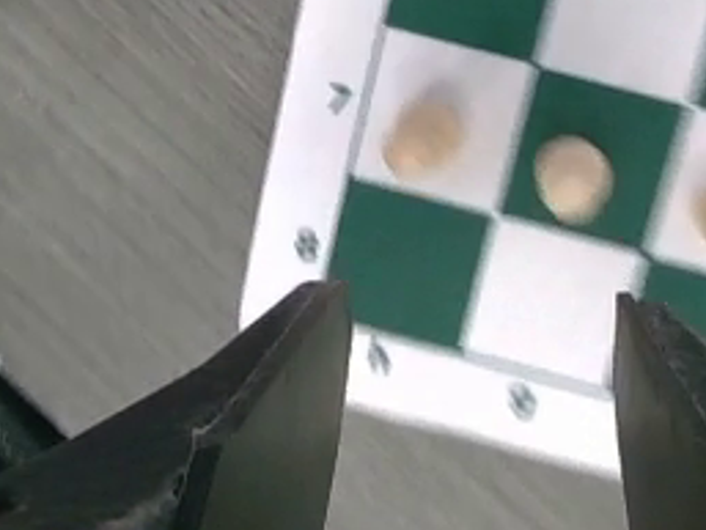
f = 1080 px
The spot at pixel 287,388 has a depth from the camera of 11.5 cm.
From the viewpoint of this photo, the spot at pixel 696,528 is 8.9 cm away.
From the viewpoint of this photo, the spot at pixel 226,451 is 9.2 cm away.
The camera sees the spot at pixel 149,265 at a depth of 28.2 cm.
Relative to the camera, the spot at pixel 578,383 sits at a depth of 26.3 cm.
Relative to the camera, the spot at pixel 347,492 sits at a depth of 28.7 cm.
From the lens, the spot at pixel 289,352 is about 12.0 cm away.
